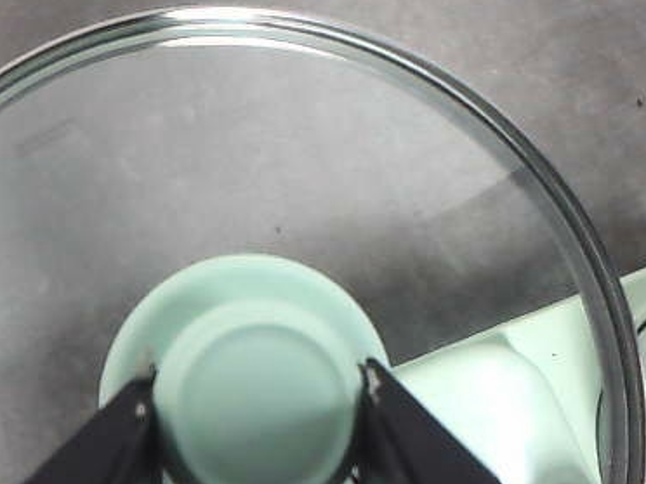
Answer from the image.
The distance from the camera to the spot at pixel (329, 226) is 41.5 cm.
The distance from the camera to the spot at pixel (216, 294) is 11.9 cm.
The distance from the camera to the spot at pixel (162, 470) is 11.2 cm.
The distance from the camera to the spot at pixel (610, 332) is 16.2 cm.
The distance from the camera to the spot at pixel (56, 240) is 38.7 cm.
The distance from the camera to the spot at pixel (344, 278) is 41.1 cm.
